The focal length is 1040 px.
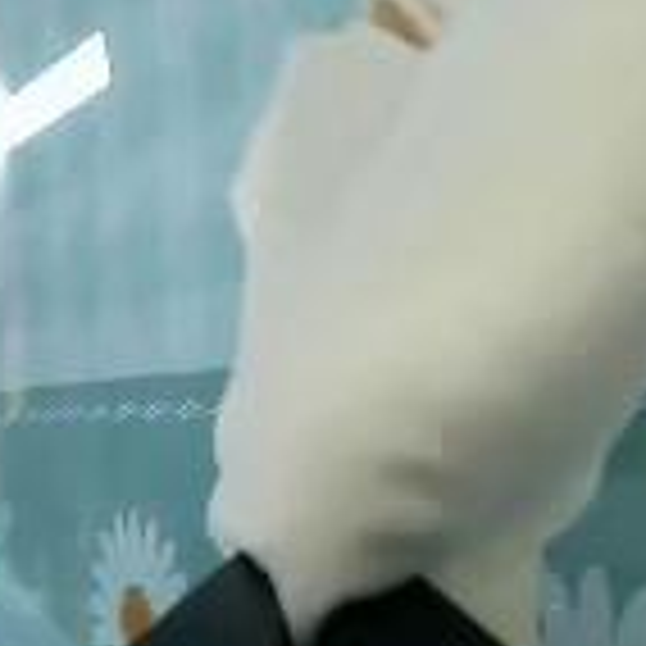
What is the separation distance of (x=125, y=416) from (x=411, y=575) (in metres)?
0.415

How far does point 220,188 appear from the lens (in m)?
0.475

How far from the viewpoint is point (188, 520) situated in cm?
49.8

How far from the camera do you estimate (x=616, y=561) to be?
11.93 inches

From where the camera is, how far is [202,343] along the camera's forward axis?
19.25 inches

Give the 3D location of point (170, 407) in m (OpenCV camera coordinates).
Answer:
(-0.075, 0.042, 0.513)

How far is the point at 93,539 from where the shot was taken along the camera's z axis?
583mm

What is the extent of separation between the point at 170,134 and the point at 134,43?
65 mm

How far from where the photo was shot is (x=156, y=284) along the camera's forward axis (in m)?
0.526

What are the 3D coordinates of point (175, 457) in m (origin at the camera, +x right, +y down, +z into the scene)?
(-0.072, 0.066, 0.509)

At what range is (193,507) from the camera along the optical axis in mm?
494

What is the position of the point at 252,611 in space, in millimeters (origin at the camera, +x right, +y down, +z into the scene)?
(-10, 41, 148)

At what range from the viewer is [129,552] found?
21.53 inches

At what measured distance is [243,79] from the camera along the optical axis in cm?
45.8
